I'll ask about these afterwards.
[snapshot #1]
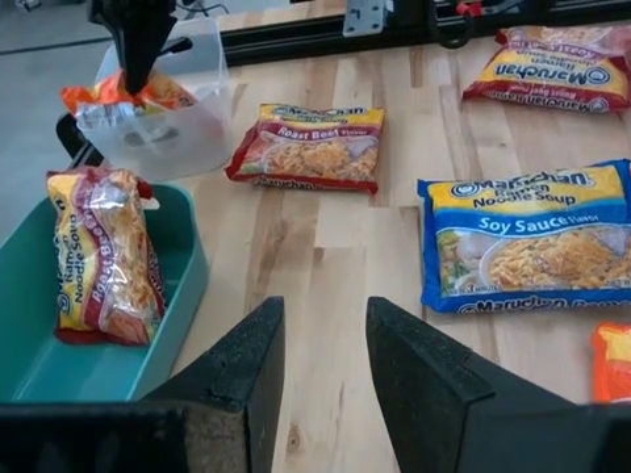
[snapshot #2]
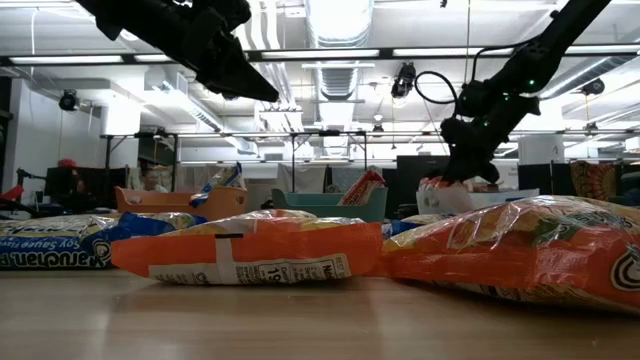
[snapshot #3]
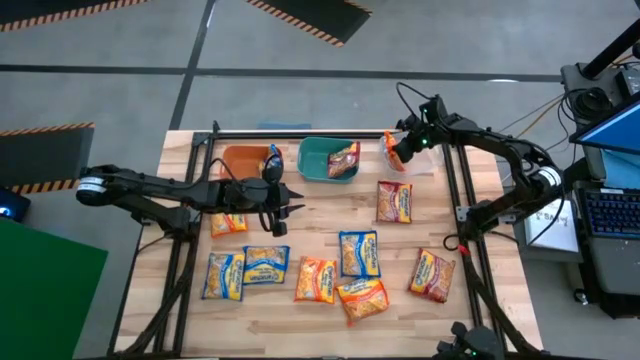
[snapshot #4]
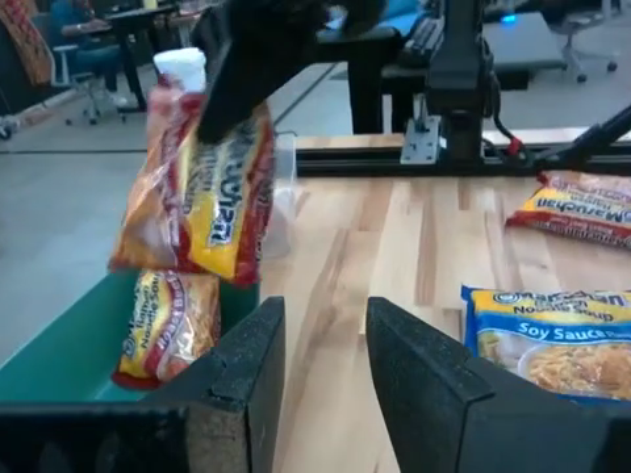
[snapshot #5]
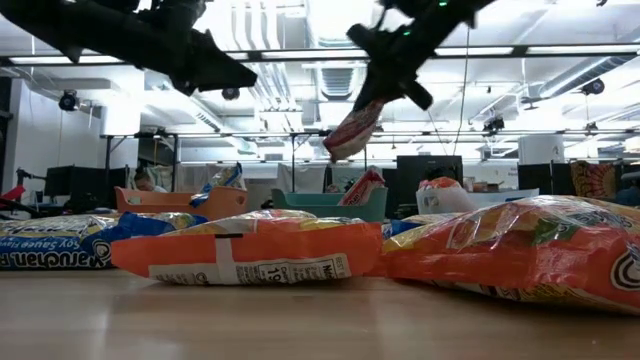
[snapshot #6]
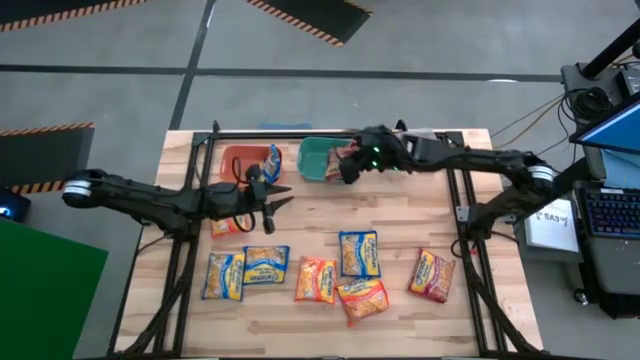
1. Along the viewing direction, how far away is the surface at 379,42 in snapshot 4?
About 91.4cm.
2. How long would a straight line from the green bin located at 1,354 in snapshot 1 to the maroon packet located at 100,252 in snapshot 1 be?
About 10.7cm.
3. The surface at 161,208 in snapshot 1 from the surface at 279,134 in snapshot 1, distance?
About 14.4cm.
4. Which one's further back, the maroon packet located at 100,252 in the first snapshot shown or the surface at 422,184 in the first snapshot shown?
The surface at 422,184 in the first snapshot shown.
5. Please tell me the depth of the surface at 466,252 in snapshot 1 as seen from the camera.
About 30.6cm.
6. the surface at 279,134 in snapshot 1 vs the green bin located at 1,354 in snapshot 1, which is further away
The surface at 279,134 in snapshot 1.
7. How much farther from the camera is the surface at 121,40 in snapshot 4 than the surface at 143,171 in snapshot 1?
337.2cm.
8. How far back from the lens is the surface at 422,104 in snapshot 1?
About 46.5cm.
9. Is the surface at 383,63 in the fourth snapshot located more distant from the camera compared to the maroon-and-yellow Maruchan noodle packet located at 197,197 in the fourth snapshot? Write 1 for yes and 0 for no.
1
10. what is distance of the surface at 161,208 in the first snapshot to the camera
About 33.5cm.
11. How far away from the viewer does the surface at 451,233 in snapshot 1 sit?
About 31.8cm.
